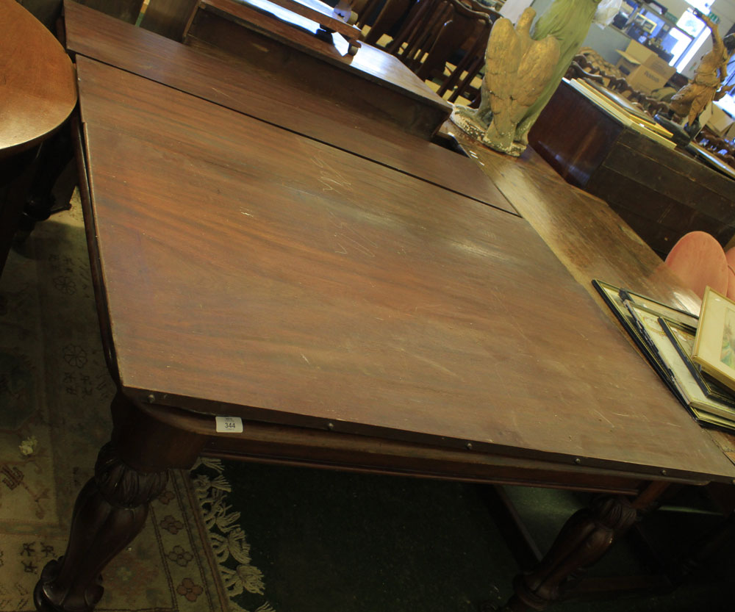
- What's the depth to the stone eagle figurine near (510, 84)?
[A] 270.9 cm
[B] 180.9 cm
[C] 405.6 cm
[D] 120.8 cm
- A
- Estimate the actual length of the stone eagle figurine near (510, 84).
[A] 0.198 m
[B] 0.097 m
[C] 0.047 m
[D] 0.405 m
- D
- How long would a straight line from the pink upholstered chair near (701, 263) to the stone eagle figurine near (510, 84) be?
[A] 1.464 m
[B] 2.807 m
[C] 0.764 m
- C
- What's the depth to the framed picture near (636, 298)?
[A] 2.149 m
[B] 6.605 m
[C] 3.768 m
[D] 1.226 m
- A
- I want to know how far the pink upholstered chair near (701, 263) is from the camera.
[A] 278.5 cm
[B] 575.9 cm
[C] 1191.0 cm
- A
